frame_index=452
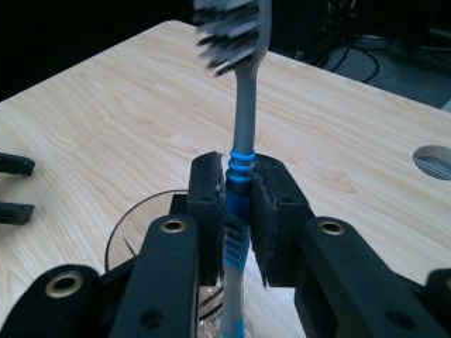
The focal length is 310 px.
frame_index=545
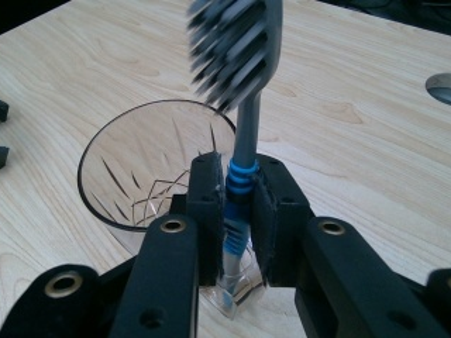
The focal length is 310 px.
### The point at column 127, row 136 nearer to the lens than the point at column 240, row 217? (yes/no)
no

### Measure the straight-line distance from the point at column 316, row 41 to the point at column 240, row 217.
32.6 cm

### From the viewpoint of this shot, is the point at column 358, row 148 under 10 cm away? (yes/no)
no

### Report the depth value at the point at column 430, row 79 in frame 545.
31.1 cm

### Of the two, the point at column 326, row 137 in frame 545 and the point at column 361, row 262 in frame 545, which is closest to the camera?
the point at column 361, row 262 in frame 545

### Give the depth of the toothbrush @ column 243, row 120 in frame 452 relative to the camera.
9.3 cm

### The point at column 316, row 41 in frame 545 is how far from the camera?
36.2 cm

